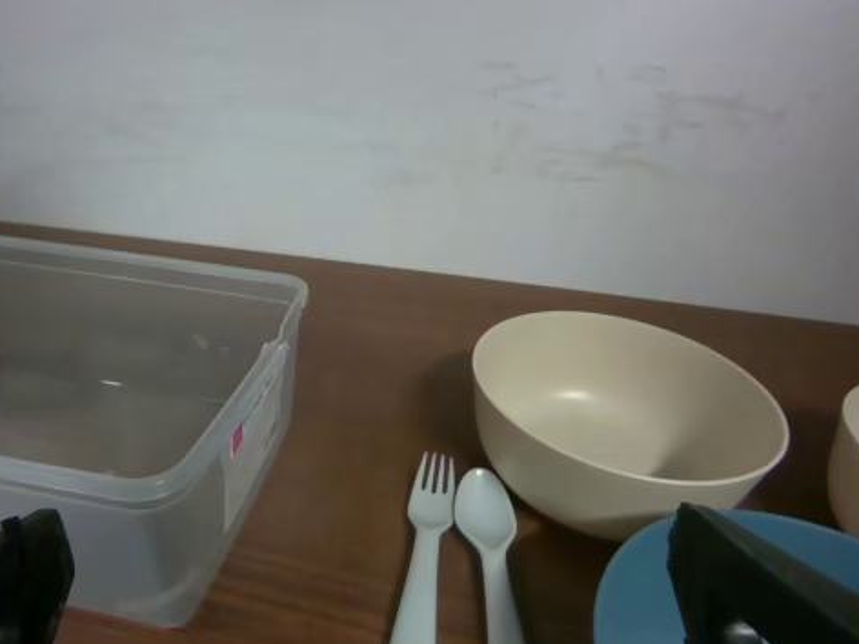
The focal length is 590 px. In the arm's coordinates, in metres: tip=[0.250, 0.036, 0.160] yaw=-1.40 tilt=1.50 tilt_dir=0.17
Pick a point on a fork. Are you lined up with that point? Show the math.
Fork: pixel (430, 499)
Spot straight below the gripper: below the picture
Gap right in the picture: about 0.049 m
Gap up in the picture: about 0.177 m
Picture right, in the arm's axes = (cos(yaw), sin(yaw)) = (cos(-1.40), sin(-1.40)) = (0.170, -0.985)
Picture up, in the arm's axes = (-sin(yaw), cos(yaw)) = (0.985, 0.170)
Move = gap right * picture right + gap up * picture up = 0.049 * (0.170, -0.985) + 0.177 * (0.985, 0.170) = (0.183, -0.018) m
Goal = tip + move = (0.250, 0.036) + (0.183, -0.018) = (0.433, 0.018) m
Distance to move = sqrt(0.183^2 + (-0.018)^2) = 0.184 m
Lined up (within 0.02 m)? 0.184 >= 0.02, so no
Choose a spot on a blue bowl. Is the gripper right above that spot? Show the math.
Blue bowl: pixel (637, 615)
Spot straight below the gripper: below the picture
Gap right in the picture: about 0.115 m
Gap up in the picture: about 0.080 m
Picture right, in the arm's axes = (cos(yaw), sin(yaw)) = (cos(-1.40), sin(-1.40)) = (0.170, -0.985)
Picture up, in the arm's axes = (-sin(yaw), cos(yaw)) = (0.985, 0.170)
Move = gap right * picture right + gap up * picture up = 0.115 * (0.170, -0.985) + 0.080 * (0.985, 0.170) = (0.098, -0.100) m
Goal = tip + move = (0.250, 0.036) + (0.098, -0.100) = (0.348, -0.064) m
Distance to move = sqrt(0.098^2 + (-0.100)^2) = 0.140 m
Lined up (within 0.02 m)? 0.140 >= 0.02, so no
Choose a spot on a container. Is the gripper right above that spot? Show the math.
Container: pixel (124, 433)
Spot straight below the gripper: below the picture
Gap right in the picture: about -0.140 m
Gap up in the picture: about 0.230 m
Picture right, in the arm's axes = (cos(yaw), sin(yaw)) = (cos(-1.40), sin(-1.40)) = (0.170, -0.985)
Picture up, in the arm's axes = (-sin(yaw), cos(yaw)) = (0.985, 0.170)
Move = gap right * picture right + gap up * picture up = -0.140 * (0.170, -0.985) + 0.230 * (0.985, 0.170) = (0.203, 0.177) m
Goal = tip + move = (0.250, 0.036) + (0.203, 0.177) = (0.453, 0.213) m
Distance to move = sqrt(0.203^2 + 0.177^2) = 0.269 m
Lined up (within 0.02 m)? 0.269 >= 0.02, so no
